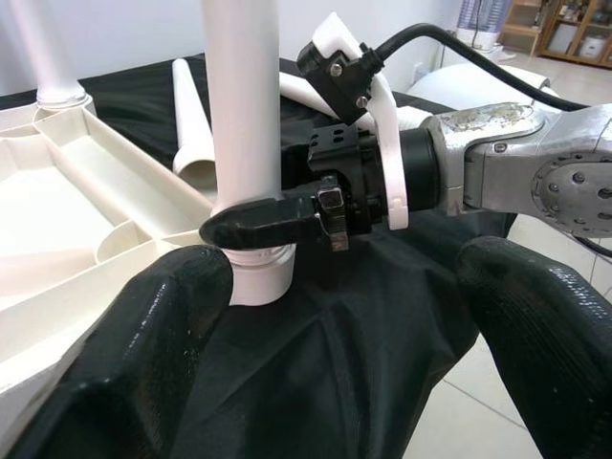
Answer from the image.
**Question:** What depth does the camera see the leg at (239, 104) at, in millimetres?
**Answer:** Depth: 172 millimetres.

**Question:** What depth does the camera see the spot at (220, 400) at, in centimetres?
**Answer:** Around 18.3 centimetres.

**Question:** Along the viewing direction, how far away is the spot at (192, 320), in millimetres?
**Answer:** 76 millimetres, roughly.

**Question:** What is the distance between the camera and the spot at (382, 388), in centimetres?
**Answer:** The spot at (382, 388) sits about 19.5 centimetres away.

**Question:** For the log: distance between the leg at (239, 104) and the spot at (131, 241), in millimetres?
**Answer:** The distance is about 118 millimetres.

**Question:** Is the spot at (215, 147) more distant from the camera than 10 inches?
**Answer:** Nope.

